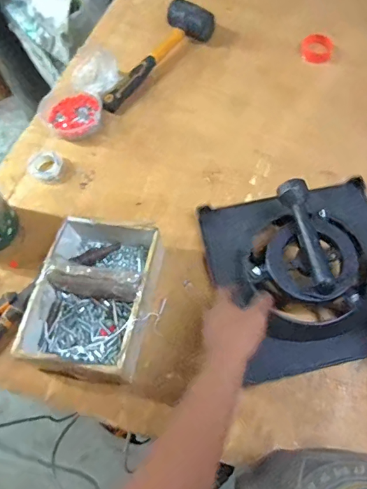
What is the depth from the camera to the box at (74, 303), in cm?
61.4
